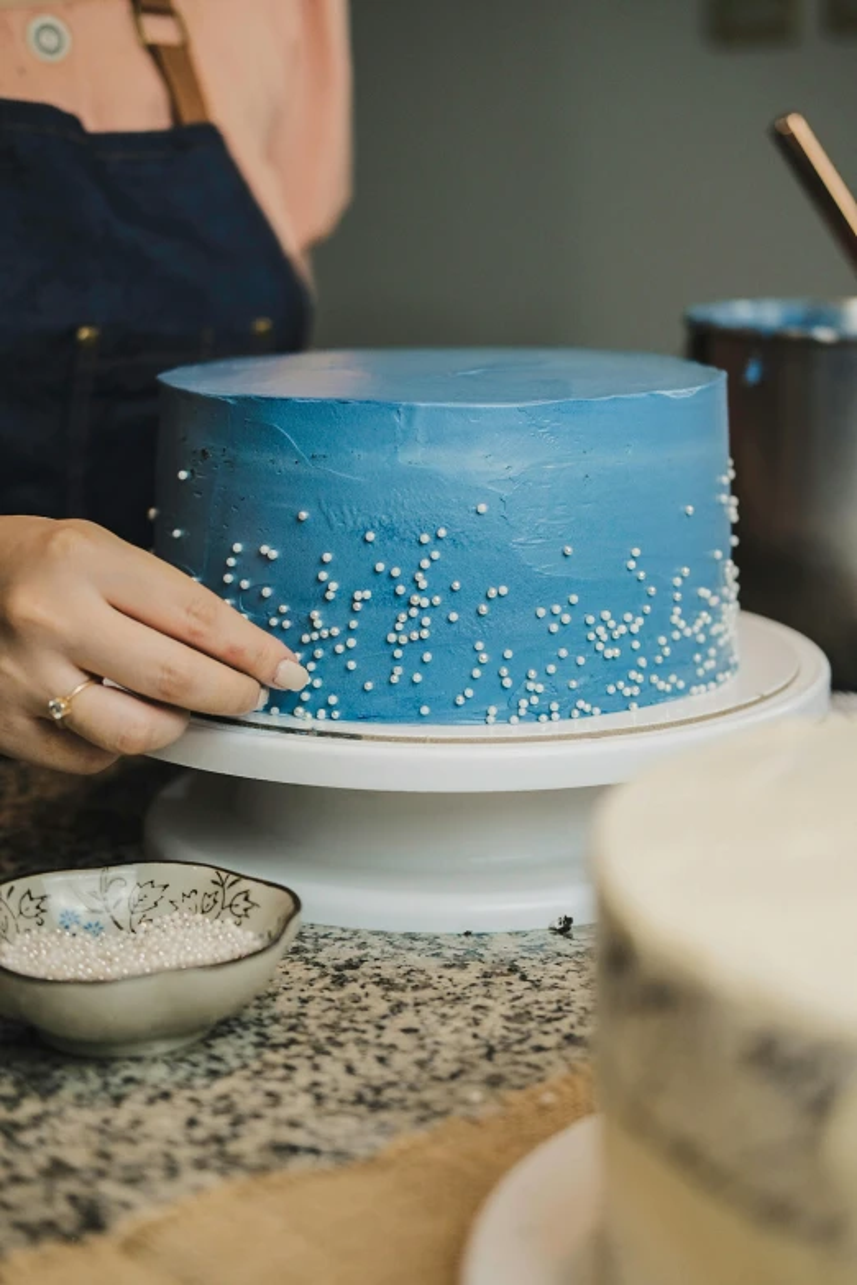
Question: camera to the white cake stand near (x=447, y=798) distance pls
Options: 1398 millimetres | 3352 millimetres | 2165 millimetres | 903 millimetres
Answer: 903 millimetres

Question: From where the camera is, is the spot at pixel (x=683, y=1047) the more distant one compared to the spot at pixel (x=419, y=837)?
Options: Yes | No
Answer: No

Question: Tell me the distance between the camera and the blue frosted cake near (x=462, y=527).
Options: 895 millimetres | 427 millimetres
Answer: 895 millimetres

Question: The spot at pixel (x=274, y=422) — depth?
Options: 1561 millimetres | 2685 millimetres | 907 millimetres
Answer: 907 millimetres

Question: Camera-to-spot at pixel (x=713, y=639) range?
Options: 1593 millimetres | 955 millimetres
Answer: 955 millimetres

